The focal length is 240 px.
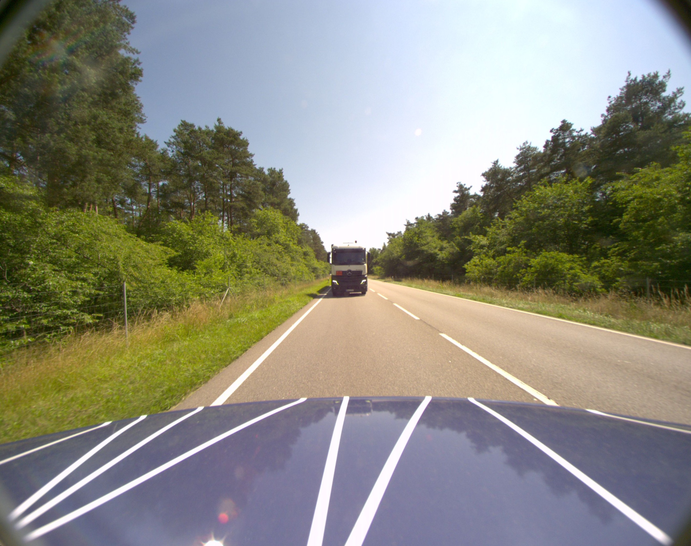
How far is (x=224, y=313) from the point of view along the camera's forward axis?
8.67m

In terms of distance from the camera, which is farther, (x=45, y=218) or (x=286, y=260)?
(x=286, y=260)

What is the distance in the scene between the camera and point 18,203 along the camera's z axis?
6.98 metres

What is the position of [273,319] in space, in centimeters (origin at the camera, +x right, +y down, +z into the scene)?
(-256, 152, 849)

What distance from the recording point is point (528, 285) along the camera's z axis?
1816cm

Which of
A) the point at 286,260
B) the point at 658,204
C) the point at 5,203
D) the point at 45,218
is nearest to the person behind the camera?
the point at 5,203

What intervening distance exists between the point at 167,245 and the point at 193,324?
56.6 ft

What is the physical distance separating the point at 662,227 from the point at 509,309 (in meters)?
11.5

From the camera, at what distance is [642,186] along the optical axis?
13.4 metres

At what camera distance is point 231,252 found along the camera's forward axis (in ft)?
61.3

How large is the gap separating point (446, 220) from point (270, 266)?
51979 millimetres

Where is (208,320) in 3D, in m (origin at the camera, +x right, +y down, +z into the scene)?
(-4.52, 1.47, 7.95)

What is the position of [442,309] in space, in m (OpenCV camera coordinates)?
(4.11, 1.43, 10.41)

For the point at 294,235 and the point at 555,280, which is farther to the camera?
the point at 294,235

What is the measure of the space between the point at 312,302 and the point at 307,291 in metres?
7.73

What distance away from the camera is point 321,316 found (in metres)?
9.45

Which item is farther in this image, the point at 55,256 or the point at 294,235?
the point at 294,235

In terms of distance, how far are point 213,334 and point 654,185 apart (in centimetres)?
2288

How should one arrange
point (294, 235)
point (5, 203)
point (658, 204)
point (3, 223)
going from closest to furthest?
point (5, 203) < point (3, 223) < point (658, 204) < point (294, 235)

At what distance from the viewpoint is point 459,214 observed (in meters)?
46.3

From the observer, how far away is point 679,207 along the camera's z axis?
1233 cm

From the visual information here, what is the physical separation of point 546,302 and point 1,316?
1897cm

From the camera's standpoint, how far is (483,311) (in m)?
9.60
